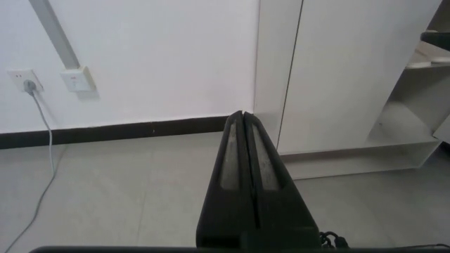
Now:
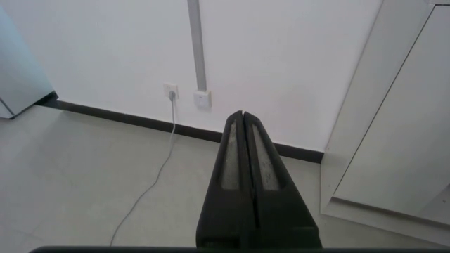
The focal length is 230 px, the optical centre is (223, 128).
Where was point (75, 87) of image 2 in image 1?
out of view
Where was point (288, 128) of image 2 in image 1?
[206, 93]
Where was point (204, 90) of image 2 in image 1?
[77, 66]
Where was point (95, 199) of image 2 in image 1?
out of view
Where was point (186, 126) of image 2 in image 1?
[72, 129]
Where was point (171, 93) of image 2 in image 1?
[28, 83]
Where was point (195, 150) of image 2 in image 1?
[93, 157]
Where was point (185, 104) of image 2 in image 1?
[58, 96]
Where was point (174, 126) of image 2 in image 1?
[51, 133]
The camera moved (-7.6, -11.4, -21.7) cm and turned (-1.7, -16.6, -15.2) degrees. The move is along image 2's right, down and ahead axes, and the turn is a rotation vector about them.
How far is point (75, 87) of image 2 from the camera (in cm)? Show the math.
Match in image 1: out of view, so can't triangulate
Estimated depth ≈ 117.7 cm
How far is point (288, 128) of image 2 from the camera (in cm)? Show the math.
Match in image 1: (206, 93)
Lens distortion: small
Without the rotation = (206, 93) rotated by (1.7, 16.6, 15.2) degrees = (284, 91)
Shift in y = 91 - 128 = -37 px
Pixels from centre = 91 - 128 = -37 px
Depth = (focal length × move down - pixels from centre × move ahead) / shift = (230 × (-11.4) - (-37) × (-21.7)) / (-37) = (-2622 - 802.9) / (-37) = -3424.9 / (-37) = 92.6 cm
